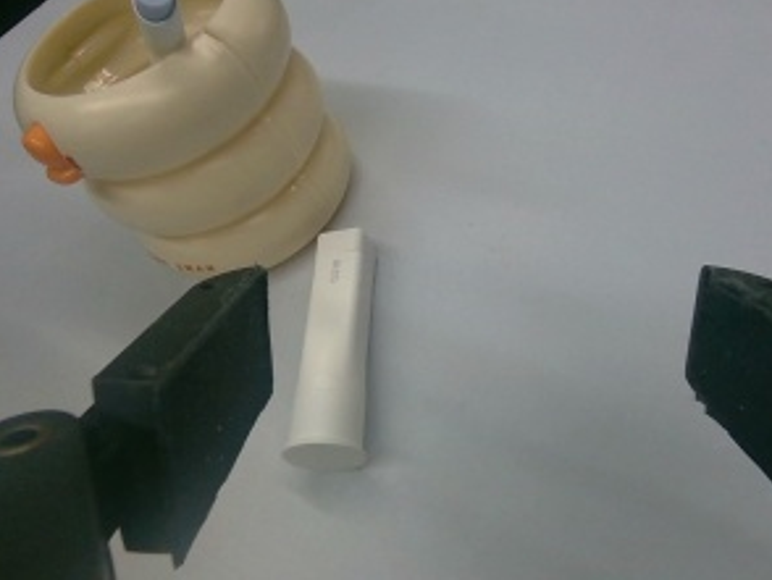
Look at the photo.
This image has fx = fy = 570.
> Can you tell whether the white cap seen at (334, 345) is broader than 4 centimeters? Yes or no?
no
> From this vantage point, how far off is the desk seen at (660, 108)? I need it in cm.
Approximately 24.5 centimeters.
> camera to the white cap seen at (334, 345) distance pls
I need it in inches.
That's 7.6 inches.
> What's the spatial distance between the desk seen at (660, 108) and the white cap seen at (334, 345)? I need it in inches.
They're about 6.7 inches apart.
